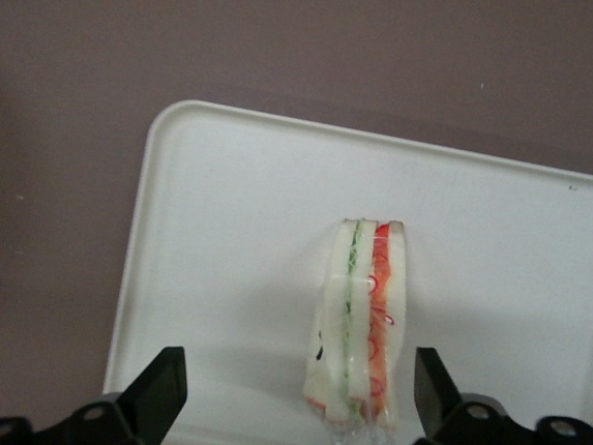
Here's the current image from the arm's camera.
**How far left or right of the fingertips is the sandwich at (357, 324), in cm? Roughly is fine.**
Right 3 cm

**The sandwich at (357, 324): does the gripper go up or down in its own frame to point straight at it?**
Down

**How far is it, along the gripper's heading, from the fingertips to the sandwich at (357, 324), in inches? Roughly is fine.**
About 3 in

